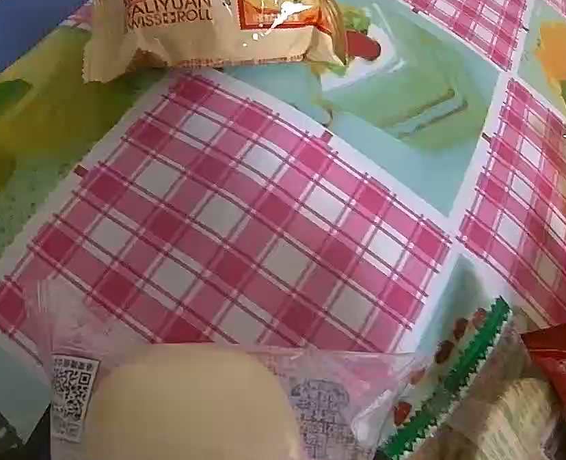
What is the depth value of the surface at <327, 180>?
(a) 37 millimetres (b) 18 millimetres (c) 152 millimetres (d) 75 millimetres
(c)
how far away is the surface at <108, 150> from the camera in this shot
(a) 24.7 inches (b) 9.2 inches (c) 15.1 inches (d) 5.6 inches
(d)
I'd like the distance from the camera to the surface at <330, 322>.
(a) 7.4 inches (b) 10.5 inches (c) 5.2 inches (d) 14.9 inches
(c)
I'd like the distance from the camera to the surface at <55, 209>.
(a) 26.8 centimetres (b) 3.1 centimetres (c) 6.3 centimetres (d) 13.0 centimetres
(d)
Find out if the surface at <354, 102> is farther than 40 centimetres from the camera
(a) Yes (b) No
(b)
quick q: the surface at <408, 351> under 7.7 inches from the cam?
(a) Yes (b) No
(a)
